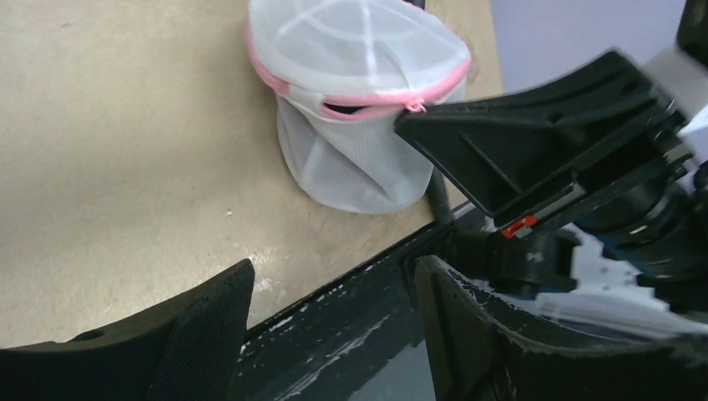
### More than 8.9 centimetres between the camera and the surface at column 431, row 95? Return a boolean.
True

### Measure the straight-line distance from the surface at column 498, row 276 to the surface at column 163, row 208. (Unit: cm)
approx 32.9 centimetres

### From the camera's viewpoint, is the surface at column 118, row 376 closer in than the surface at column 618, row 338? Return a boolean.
True

